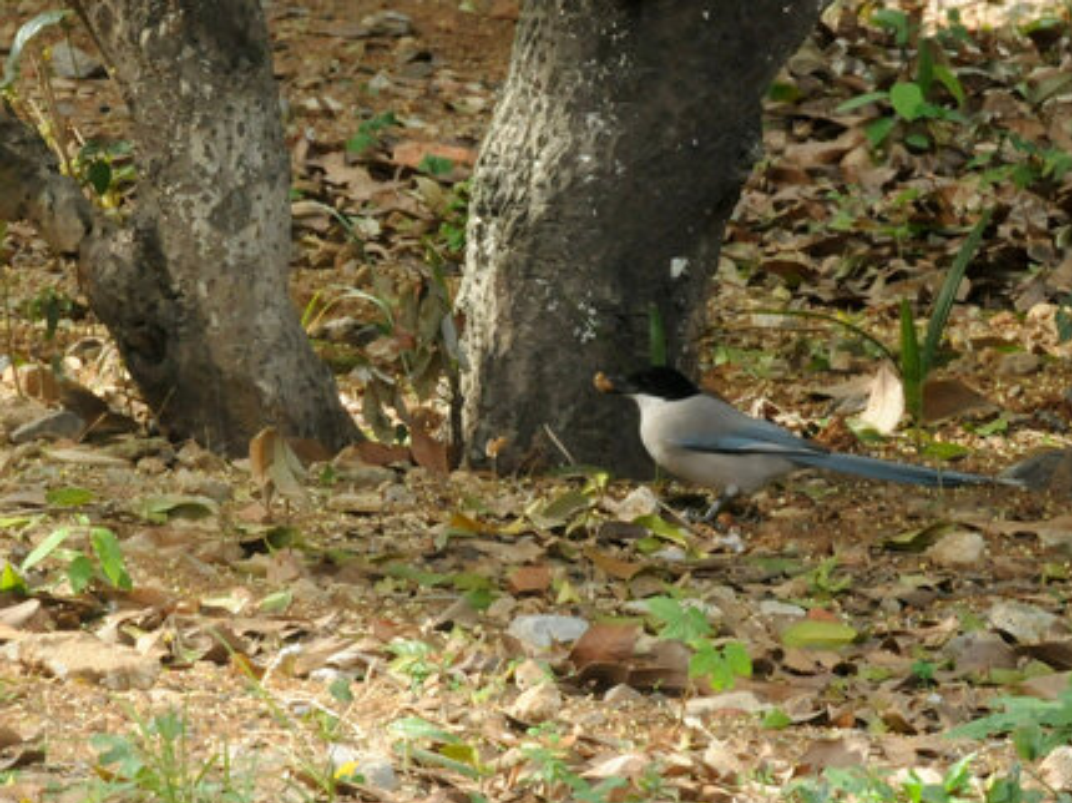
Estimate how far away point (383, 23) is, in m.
18.859
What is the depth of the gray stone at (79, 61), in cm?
1790.6
